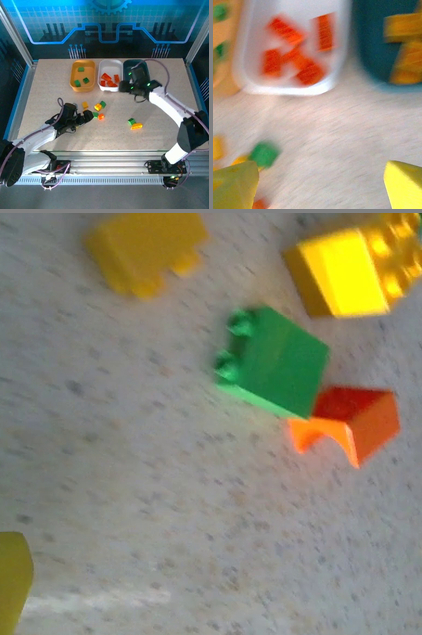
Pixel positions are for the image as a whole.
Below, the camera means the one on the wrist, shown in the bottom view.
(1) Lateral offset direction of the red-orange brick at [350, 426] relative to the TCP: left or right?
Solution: right
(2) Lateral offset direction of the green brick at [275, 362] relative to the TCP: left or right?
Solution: right
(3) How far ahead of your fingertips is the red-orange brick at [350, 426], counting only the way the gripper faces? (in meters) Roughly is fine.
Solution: 0.07
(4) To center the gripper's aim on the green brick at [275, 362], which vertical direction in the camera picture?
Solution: up
